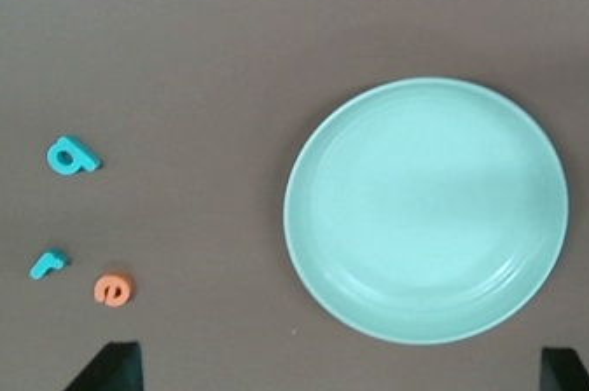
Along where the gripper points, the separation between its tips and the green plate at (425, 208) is 0.32 m.
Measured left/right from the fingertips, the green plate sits 0.04 m right.
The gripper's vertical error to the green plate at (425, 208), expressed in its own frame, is 0.05 m down.
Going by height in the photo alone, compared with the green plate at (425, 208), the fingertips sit lower.
